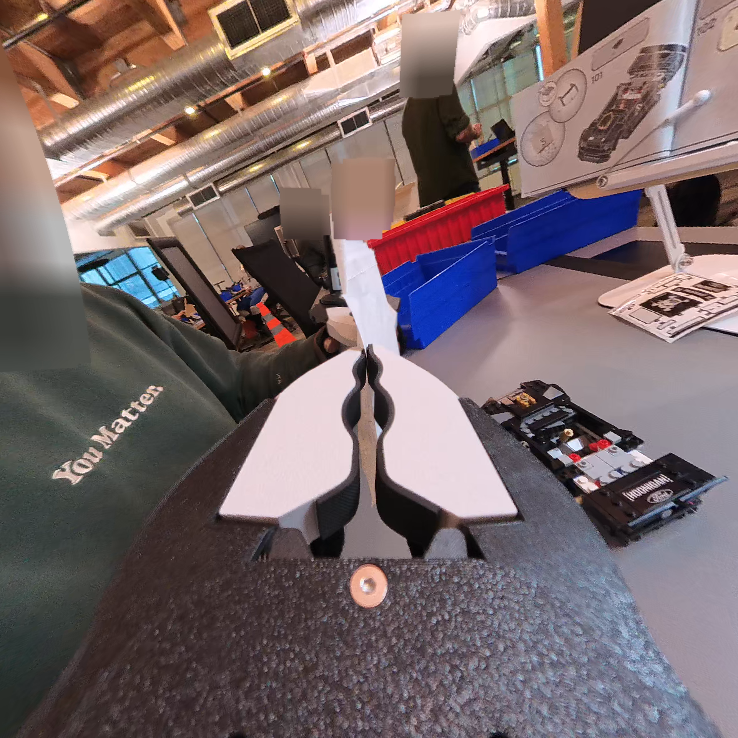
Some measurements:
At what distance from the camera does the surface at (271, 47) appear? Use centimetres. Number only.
280.0
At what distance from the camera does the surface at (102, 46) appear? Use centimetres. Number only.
311.6
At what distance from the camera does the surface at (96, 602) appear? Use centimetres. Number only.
20.2
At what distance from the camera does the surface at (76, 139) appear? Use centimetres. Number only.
300.7
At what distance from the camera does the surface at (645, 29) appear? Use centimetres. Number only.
28.9
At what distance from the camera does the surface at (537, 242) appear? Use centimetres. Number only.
65.3
